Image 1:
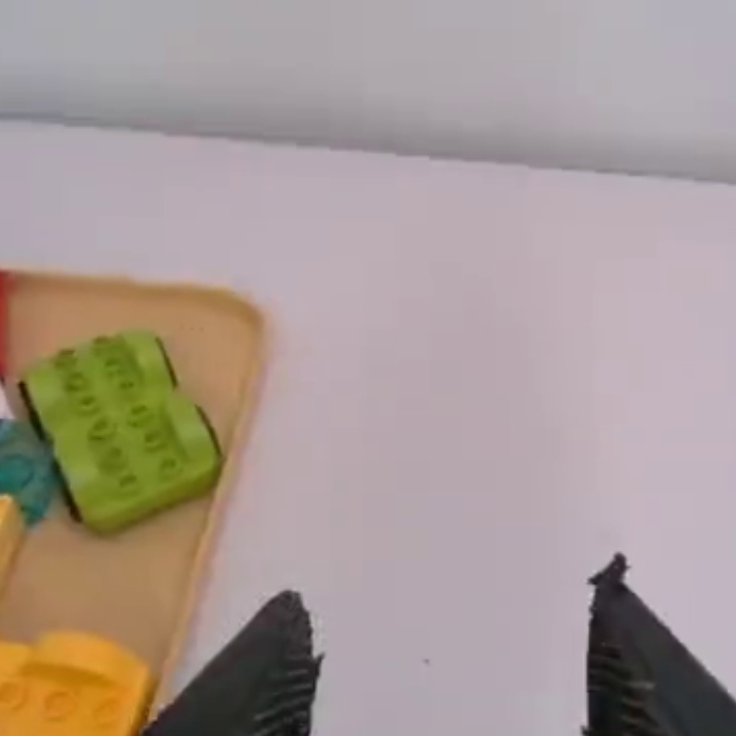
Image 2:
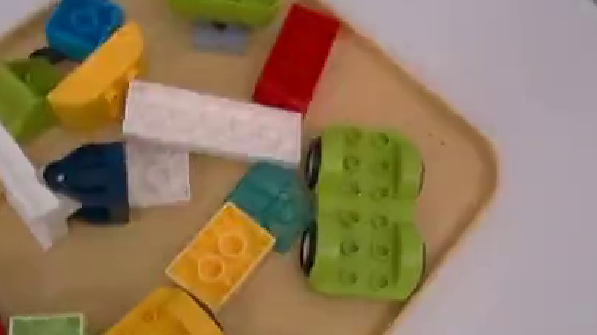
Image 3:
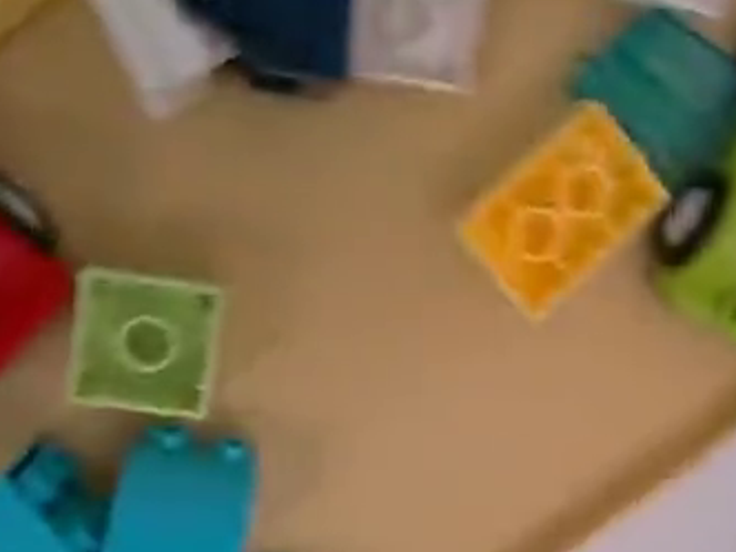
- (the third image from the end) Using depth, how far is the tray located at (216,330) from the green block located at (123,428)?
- 85 millimetres
